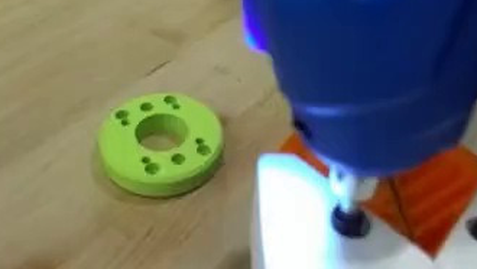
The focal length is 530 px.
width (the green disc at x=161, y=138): 8.6 cm.
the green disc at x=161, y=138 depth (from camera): 39.7 cm.
